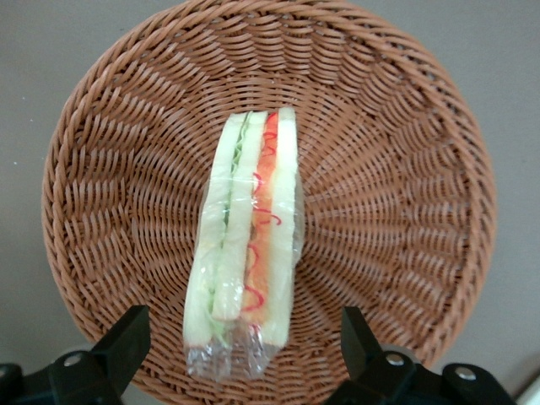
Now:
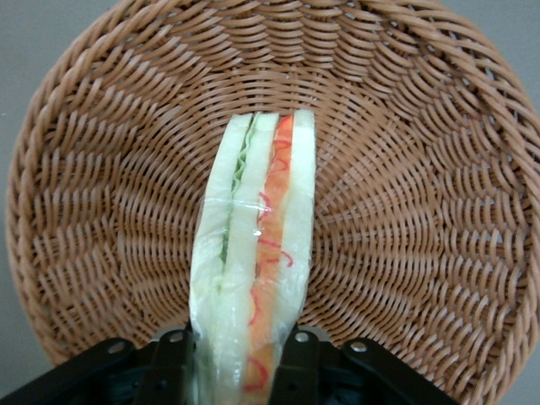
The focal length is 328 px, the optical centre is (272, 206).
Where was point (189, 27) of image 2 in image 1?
[191, 44]
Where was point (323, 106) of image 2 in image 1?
[303, 105]
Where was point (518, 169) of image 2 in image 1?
[456, 150]
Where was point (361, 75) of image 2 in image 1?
[333, 79]
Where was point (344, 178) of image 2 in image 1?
[322, 164]
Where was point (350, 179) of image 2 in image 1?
[327, 165]
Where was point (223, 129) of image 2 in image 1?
[221, 126]
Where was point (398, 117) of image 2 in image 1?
[365, 113]
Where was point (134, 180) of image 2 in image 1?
[146, 173]
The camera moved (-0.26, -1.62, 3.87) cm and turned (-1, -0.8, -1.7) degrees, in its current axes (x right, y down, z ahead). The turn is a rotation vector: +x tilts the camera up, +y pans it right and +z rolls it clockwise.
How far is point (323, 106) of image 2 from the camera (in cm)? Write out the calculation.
Same point in image 1: (303, 105)
Lens distortion: small
Corrected for the turn = (303, 105) rotated by (1, 0.8, 1.7) degrees = (311, 100)
Shift in x = 311 - 323 = -12 px
Pixels from centre = 311 - 272 = 39 px
Depth = (focal length * move right - pixels from centre * move ahead) / shift = (328 * (-0.26) - 39 * 3.87) / (-12) = (-85.28 - 150.93) / (-12) = -236.21 / (-12) = 19.7 cm
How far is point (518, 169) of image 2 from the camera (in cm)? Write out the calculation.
Same point in image 1: (456, 150)
Lens distortion: small
Corrected for the turn = (456, 150) rotated by (1, 0.8, 1.7) degrees = (464, 149)
Shift in x = 464 - 518 = -54 px
Pixels from centre = 464 - 272 = 192 px
Depth = (focal length * move right - pixels from centre * move ahead) / shift = (328 * (-0.26) - 192 * 3.87) / (-54) = (-85.28 - 743.04) / (-54) = -828.32 / (-54) = 15.3 cm
